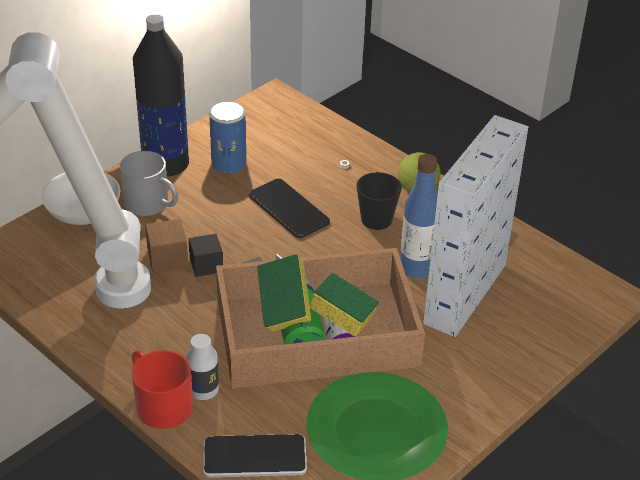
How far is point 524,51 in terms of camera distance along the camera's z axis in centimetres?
352.1

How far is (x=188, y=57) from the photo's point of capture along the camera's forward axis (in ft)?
8.005

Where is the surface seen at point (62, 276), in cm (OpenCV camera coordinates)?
(-43.5, 6.2, 206.9)

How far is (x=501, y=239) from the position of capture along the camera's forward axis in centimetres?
202.4

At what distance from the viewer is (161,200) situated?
7.179ft

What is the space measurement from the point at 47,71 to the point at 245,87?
3.082ft

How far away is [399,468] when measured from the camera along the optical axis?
1766 millimetres

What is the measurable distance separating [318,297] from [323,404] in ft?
0.554

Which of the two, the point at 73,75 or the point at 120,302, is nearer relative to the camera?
the point at 120,302

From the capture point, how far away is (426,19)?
12.283 feet

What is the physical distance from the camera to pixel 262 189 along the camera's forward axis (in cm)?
224.4

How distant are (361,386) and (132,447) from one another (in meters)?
0.938

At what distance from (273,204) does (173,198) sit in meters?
0.182

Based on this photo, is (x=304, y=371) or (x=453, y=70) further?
(x=453, y=70)

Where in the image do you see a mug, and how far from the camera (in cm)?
(146,183), 214.6 cm

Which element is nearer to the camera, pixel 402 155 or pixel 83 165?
pixel 83 165

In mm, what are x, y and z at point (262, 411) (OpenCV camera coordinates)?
(-87, 260, 1856)

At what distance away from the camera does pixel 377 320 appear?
6.573ft
